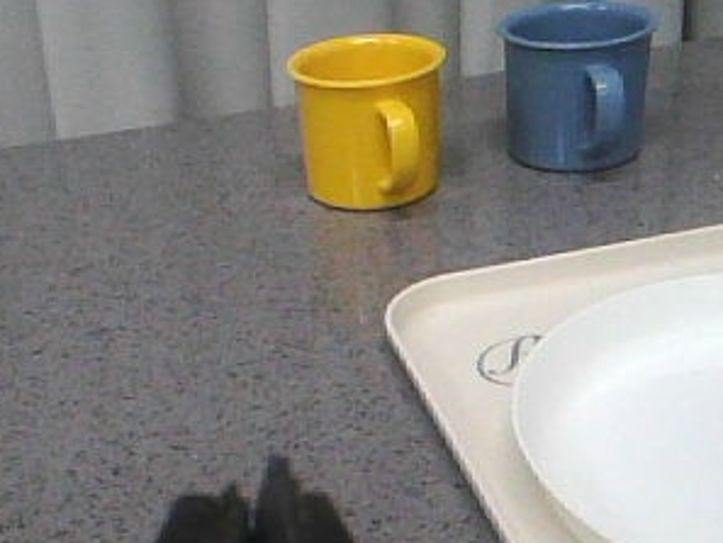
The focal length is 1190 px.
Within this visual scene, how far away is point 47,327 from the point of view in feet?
1.67

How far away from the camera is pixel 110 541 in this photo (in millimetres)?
376

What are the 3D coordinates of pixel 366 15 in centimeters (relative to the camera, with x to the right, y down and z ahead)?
(0.2, -15.9, 75.3)

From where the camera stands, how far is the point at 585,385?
43.1 centimetres

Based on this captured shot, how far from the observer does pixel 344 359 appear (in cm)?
47.0

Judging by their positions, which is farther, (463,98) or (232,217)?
(463,98)

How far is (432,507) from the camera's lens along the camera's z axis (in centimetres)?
38.5

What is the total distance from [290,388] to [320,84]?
0.18 m

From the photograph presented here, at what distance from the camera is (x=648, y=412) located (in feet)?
1.38

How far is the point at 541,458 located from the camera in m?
0.39

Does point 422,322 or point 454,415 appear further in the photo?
point 422,322

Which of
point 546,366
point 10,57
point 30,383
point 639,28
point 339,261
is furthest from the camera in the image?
point 10,57

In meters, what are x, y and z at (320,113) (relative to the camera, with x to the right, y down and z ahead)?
(-0.020, -0.077, 0.585)

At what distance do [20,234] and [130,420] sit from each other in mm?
199

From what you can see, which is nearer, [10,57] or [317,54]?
[317,54]

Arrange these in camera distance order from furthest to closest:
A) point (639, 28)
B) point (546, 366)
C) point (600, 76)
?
point (639, 28) → point (600, 76) → point (546, 366)

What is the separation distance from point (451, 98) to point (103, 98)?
0.21m

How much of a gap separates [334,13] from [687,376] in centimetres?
38.5

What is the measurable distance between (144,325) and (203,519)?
0.40m

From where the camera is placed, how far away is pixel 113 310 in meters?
0.52

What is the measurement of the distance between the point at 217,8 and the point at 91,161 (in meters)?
0.12

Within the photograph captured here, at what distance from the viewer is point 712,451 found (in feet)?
1.31

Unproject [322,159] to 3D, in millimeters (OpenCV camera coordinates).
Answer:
(-20, -56, 597)
